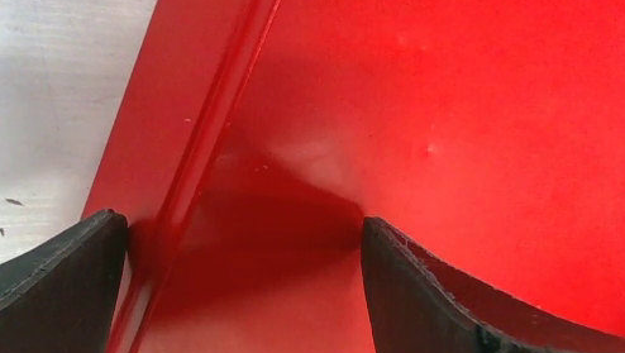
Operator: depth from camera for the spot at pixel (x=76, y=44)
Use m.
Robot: 0.157 m
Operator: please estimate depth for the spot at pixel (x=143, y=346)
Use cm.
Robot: 13.6 cm
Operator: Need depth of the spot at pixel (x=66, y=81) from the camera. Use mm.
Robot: 160 mm
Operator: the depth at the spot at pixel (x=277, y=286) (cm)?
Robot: 14.7 cm
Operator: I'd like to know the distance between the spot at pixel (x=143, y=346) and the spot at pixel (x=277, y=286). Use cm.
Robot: 3.8 cm
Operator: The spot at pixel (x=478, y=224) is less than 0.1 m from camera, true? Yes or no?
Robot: no
